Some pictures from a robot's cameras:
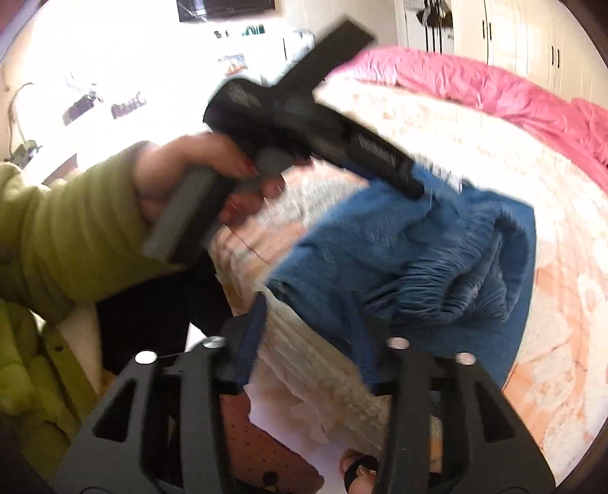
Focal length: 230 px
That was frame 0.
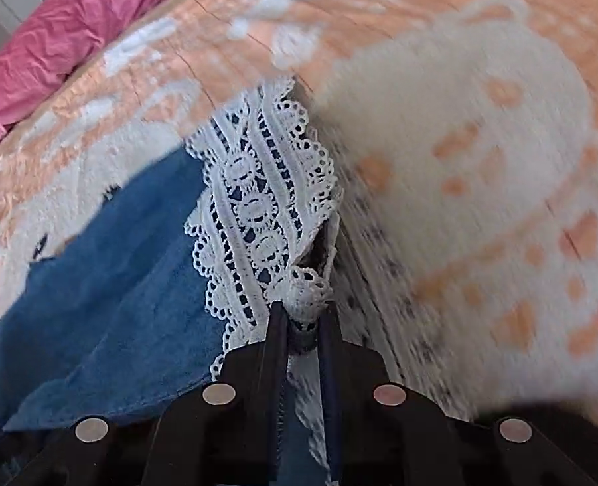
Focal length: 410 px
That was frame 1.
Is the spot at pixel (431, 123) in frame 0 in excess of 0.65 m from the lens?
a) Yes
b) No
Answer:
b) No
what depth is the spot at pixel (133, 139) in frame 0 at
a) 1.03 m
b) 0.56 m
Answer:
a) 1.03 m
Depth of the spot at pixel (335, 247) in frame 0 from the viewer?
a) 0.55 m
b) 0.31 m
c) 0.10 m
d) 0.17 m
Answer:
d) 0.17 m
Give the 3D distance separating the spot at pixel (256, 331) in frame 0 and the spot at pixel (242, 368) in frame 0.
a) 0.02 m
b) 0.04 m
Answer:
a) 0.02 m
